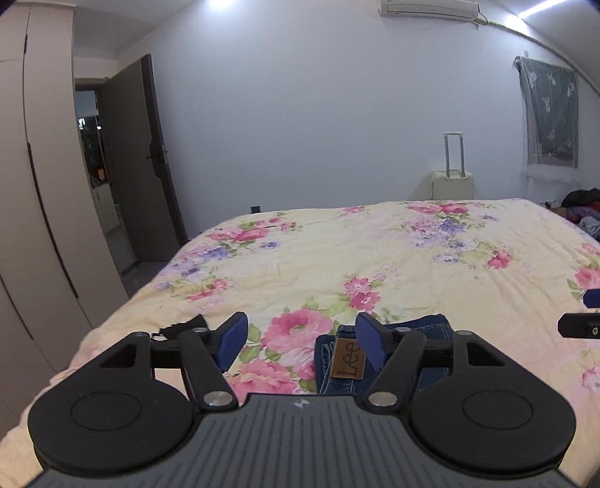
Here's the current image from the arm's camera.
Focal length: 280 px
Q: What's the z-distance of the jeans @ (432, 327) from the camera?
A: 1.5 feet
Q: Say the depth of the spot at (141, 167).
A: 7.0 feet
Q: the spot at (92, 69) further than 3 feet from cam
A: Yes
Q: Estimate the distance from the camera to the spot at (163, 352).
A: 0.3 feet
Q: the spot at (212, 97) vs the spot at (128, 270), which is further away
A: The spot at (128, 270)
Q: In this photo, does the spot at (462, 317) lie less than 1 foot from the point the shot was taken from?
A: No
